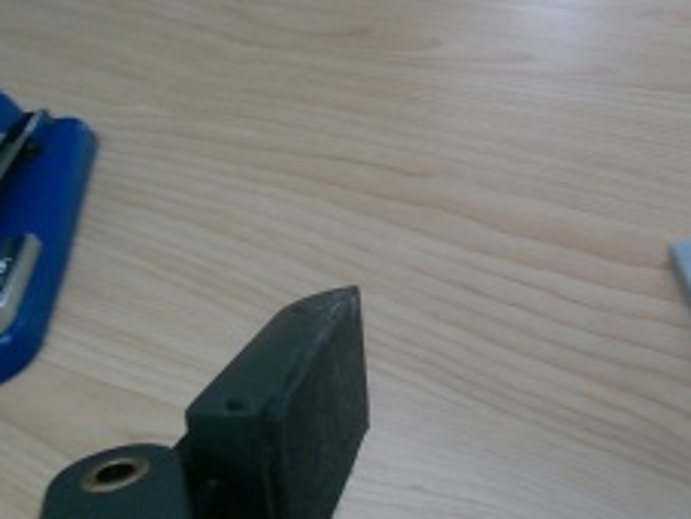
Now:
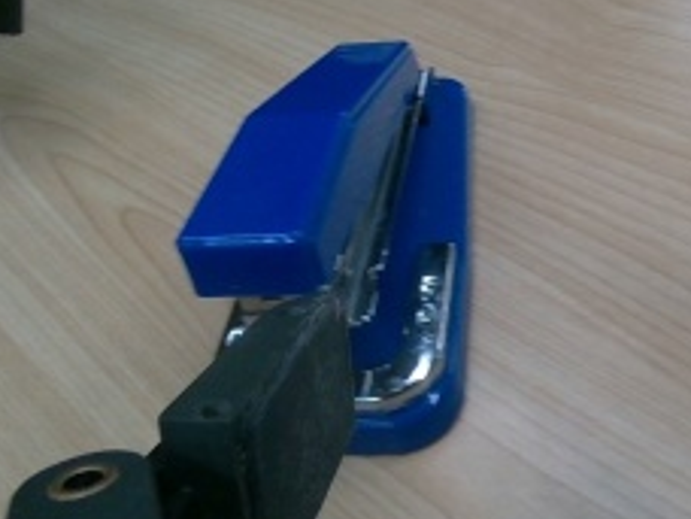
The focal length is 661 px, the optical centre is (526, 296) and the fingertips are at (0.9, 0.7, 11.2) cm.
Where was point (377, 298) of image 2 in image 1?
out of view
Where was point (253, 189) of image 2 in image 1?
out of view
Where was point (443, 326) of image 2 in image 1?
[13, 290]
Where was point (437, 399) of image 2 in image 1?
[8, 343]
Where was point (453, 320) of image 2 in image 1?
[30, 288]
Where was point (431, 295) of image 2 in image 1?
[4, 271]
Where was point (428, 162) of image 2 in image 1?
[32, 181]
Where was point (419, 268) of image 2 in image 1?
out of view
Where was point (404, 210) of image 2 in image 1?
out of view
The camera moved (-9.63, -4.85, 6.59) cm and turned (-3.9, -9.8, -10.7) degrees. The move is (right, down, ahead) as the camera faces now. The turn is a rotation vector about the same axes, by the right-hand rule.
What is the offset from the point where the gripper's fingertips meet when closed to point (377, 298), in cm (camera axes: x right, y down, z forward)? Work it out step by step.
Same point in image 1: out of view, so can't triangulate
Depth: about 15.6 cm
Right of the camera = (x - centre x) * depth / focal length = (377 - 526) * 15.6 / 661 = -3.5 cm
Down from the camera = (y - centre y) * depth / focal length = (298 - 296) * 15.6 / 661 = 0.0 cm
Offset = (right, down, depth) - fingertips = (-3.5, 0.0, 15.6) - (0.9, 0.7, 11.2) = (-4.4, -0.7, 4.4) cm
Would closing now pinch that exact spot? no
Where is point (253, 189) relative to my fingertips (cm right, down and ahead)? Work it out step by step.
Same point in image 1: out of view, so can't triangulate
Depth: about 12.1 cm
Right of the camera = (x - centre x) * depth / focal length = (253 - 526) * 12.1 / 661 = -5.0 cm
Down from the camera = (y - centre y) * depth / focal length = (189 - 296) * 12.1 / 661 = -2.0 cm
Offset = (right, down, depth) - fingertips = (-5.0, -2.0, 12.1) - (0.9, 0.7, 11.2) = (-5.9, -2.7, 0.9) cm
Would closing now pinch that exact spot? no
